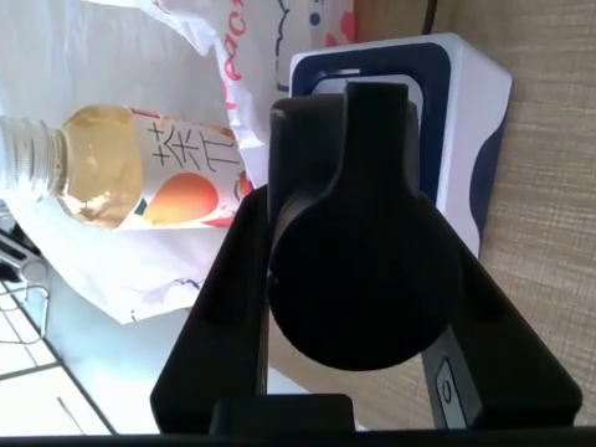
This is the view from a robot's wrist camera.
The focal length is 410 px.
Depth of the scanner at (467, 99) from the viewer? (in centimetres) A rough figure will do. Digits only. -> 17
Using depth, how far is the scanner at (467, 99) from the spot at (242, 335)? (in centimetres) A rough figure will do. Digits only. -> 14
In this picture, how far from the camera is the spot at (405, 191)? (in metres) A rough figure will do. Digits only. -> 0.07
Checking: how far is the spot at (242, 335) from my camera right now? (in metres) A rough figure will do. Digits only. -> 0.08
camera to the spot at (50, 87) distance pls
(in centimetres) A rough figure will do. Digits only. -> 34
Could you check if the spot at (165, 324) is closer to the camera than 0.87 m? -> no
